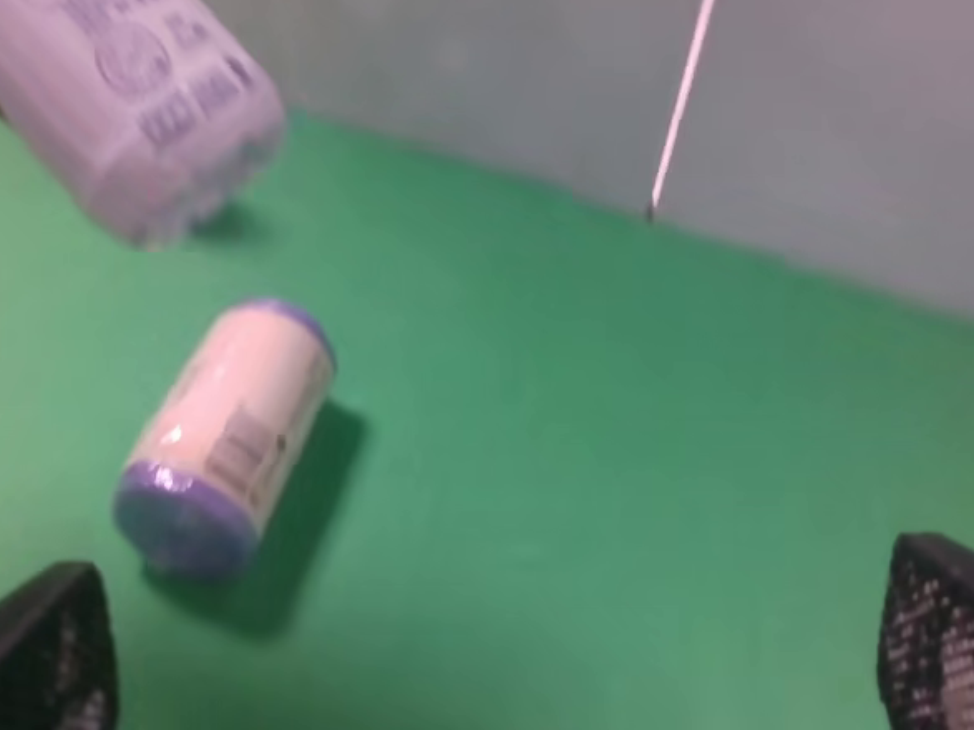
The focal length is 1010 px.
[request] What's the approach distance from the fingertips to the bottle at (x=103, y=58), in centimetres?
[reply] 11.3 centimetres
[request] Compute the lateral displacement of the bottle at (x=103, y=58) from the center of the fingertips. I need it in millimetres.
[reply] 73 millimetres left
